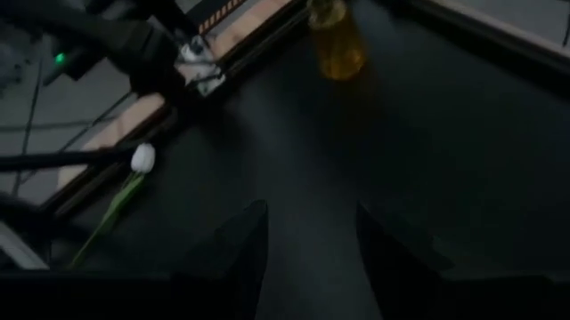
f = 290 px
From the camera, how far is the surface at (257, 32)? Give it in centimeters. 54.3
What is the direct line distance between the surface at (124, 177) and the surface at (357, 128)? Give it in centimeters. 42.2
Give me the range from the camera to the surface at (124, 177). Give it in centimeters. 52.4
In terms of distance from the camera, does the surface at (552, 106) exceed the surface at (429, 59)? No.
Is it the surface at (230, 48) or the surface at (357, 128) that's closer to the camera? surface at (357, 128)
